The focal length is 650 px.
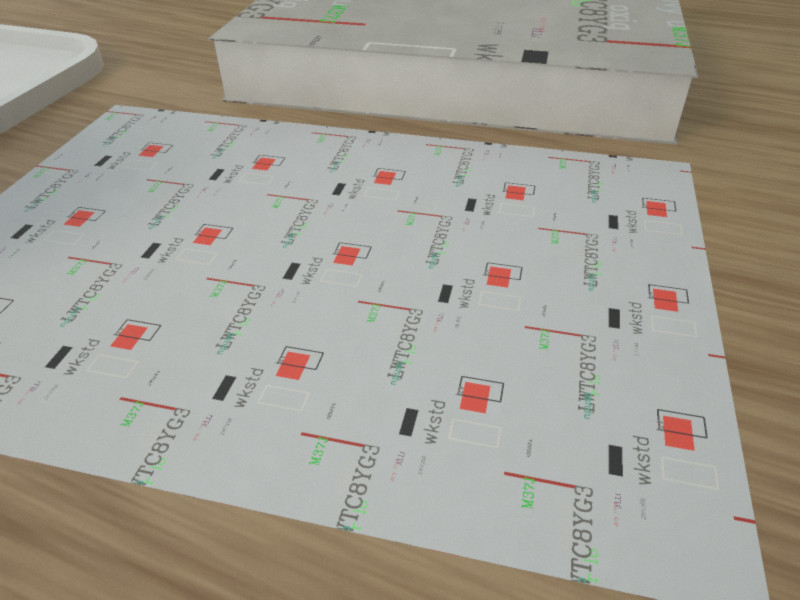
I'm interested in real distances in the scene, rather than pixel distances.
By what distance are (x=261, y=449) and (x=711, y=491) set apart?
123mm

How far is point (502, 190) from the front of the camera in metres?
0.282

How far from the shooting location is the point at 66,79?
0.362 meters

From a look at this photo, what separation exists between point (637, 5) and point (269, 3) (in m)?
0.208

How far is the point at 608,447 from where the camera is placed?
0.182 m

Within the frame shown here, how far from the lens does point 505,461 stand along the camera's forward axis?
179 mm

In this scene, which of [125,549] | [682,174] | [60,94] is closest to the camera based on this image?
[125,549]

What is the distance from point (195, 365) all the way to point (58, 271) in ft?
0.263

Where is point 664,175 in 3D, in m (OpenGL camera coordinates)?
(0.119, 0.056, -0.290)

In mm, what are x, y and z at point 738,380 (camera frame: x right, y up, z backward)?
(105, -25, -200)

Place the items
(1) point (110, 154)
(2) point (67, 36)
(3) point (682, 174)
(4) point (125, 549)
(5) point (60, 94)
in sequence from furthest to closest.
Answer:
(2) point (67, 36) → (5) point (60, 94) → (1) point (110, 154) → (3) point (682, 174) → (4) point (125, 549)

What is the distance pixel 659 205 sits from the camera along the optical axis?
0.892 feet

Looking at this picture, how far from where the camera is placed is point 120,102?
1.164 feet

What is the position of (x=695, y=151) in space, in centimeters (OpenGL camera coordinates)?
(14.0, 7.0, -30.6)

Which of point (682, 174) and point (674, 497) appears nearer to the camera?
point (674, 497)

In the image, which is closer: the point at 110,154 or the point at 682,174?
the point at 682,174

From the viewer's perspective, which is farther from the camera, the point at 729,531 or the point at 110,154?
the point at 110,154

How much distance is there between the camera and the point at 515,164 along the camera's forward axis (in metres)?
0.299

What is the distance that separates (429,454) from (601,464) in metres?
0.047

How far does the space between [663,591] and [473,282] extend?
118mm

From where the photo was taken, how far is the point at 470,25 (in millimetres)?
340

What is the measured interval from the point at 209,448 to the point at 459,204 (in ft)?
0.481

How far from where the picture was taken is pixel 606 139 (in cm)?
31.6
